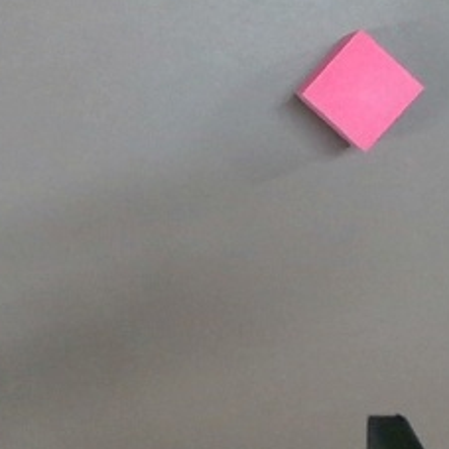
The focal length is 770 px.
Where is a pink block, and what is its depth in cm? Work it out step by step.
Position in the image: (359, 89)
Edge pixels: (326, 59), (394, 122)
Span in pixels = √((394 - 326)² + (122 - 59)²) = 93 px
True span ≈ 6.2 cm
Depth = focal length · true span / span in pixels = 770 · 6.2 / 93 = 51.3 cm
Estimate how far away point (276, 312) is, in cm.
58.8
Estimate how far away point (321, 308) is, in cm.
58.6
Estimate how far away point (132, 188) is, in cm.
58.3
